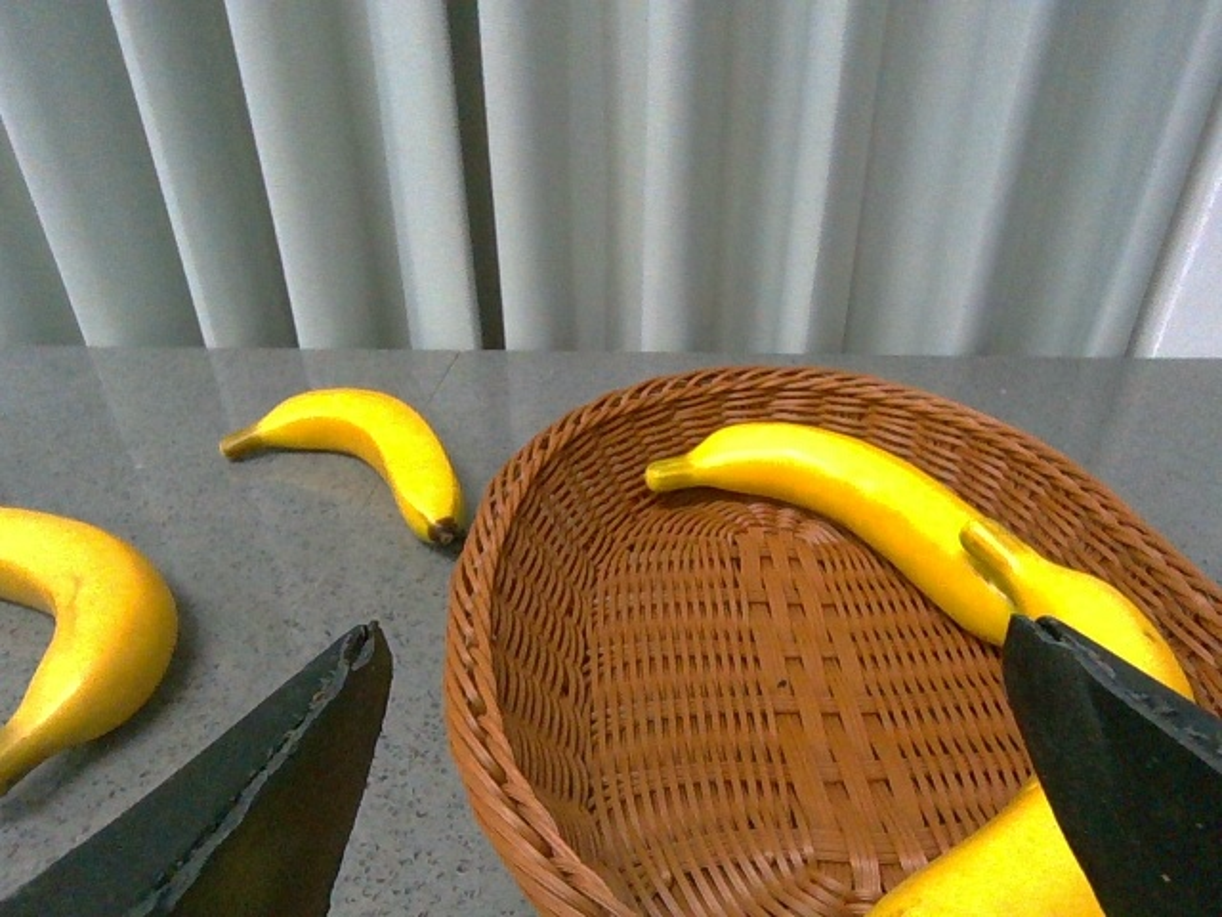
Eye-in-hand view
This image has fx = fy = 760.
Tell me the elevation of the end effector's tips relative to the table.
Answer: The drop is 15.7 centimetres.
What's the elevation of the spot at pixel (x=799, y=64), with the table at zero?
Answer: It's 20.8 centimetres up.
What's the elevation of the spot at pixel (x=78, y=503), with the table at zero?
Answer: It's 0.0 centimetres up.
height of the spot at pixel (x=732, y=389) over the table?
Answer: Its height is 6.2 centimetres.
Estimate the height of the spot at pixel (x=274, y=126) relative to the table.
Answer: Its height is 16.9 centimetres.
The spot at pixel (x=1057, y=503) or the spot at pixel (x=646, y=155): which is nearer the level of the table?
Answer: The spot at pixel (x=1057, y=503) is lower.
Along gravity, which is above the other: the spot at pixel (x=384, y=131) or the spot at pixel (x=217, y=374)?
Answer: The spot at pixel (x=384, y=131) is higher.
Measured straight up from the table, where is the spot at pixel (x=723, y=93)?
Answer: Its height is 18.9 centimetres.
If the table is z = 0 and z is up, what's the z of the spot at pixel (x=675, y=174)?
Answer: It's 13.6 centimetres up.
